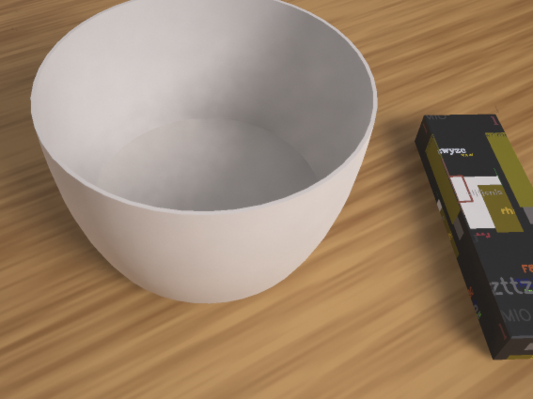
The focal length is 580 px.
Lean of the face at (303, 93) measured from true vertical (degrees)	9
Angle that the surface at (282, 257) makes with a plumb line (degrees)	8
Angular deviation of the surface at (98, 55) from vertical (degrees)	2
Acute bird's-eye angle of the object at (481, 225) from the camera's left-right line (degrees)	85
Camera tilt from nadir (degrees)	39
